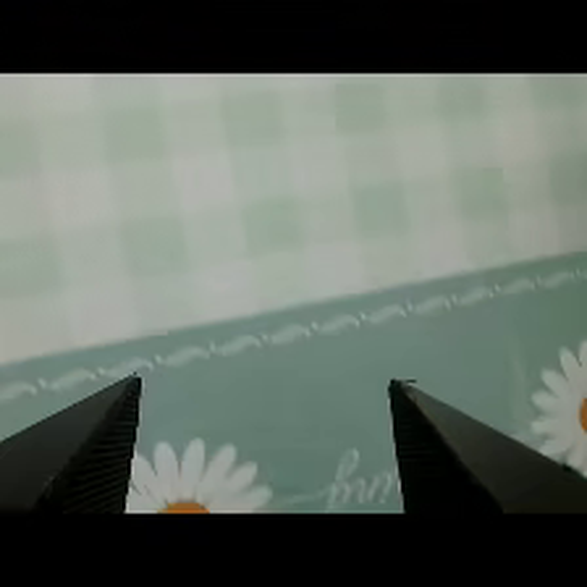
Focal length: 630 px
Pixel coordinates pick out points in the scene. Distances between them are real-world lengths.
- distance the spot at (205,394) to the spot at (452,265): 0.194 m
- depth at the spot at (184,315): 0.399 m
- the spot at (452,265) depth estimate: 0.444 m
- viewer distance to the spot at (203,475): 0.394 m
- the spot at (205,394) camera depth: 0.399 m
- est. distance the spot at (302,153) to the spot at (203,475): 0.221 m
